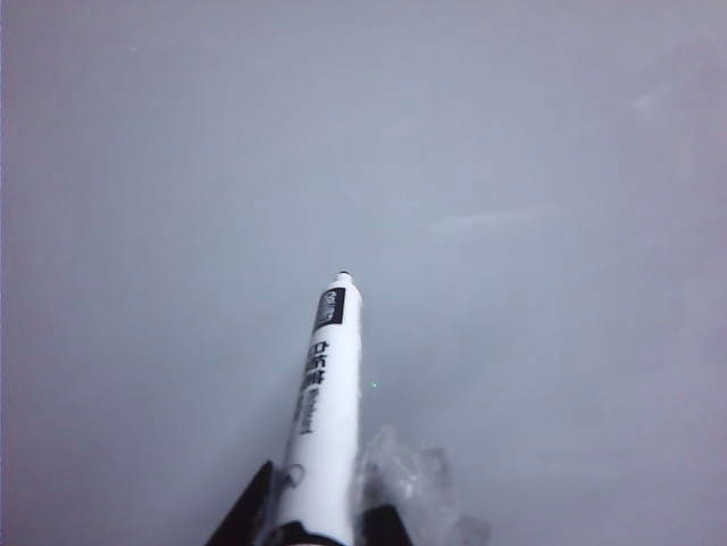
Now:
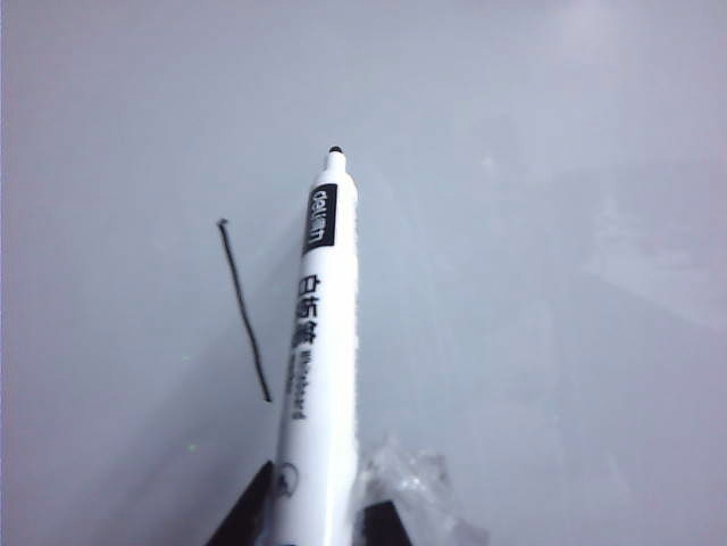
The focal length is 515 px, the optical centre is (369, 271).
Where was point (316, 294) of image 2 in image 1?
moved
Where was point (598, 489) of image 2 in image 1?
out of view
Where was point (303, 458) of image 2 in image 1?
moved
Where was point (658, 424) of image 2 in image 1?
out of view
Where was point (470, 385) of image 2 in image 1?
out of view
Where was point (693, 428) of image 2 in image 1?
out of view
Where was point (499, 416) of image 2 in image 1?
out of view
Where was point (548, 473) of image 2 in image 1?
out of view
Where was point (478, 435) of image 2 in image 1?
out of view
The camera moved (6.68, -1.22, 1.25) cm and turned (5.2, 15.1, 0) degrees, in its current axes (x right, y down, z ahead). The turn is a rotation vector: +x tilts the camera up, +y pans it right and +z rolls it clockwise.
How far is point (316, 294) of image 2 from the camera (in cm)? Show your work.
Same point in image 1: it moved, so can't triangulate
Estimated depth ≈ 11.5 cm
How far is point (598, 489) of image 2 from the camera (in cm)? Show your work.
Same point in image 1: out of view, so can't triangulate
Estimated depth ≈ 20.3 cm
